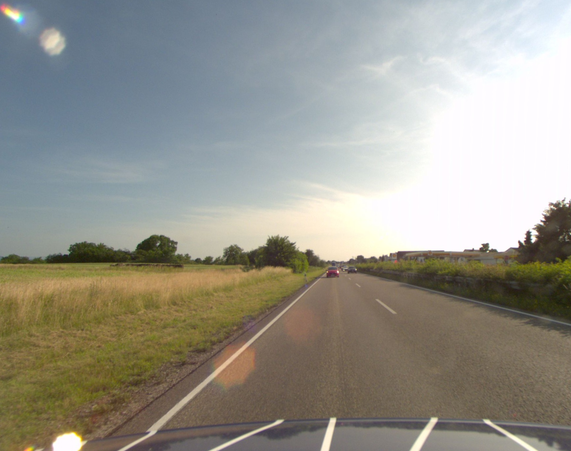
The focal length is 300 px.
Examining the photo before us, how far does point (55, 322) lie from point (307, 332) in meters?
7.54

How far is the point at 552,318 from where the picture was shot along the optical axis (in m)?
6.77

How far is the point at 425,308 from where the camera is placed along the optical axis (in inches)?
394

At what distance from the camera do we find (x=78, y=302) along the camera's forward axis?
11272 mm

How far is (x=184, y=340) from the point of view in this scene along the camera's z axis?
24.1 feet

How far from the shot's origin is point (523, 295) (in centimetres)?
904

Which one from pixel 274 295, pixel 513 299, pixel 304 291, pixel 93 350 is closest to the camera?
pixel 93 350

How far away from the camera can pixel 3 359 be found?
642 cm

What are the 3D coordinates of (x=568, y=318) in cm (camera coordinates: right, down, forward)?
(753, 241, 660)

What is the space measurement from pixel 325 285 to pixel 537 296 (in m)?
16.3

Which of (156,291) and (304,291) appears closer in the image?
(156,291)

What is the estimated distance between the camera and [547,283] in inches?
311

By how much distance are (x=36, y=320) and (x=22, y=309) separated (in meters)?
0.47

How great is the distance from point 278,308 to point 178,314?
374 cm

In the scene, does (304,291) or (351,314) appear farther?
(304,291)

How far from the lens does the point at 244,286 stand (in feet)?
73.9

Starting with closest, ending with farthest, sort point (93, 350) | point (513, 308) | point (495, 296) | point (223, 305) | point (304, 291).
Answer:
1. point (93, 350)
2. point (513, 308)
3. point (495, 296)
4. point (223, 305)
5. point (304, 291)

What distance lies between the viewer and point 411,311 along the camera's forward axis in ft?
30.9

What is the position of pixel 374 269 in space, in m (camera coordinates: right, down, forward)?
(15.00, 7.36, 47.79)

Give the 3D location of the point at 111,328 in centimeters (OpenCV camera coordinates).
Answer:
(-489, 304, 918)

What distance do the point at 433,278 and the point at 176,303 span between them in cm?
1539

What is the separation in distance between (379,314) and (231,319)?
16.0 feet

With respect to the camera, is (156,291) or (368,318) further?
(156,291)
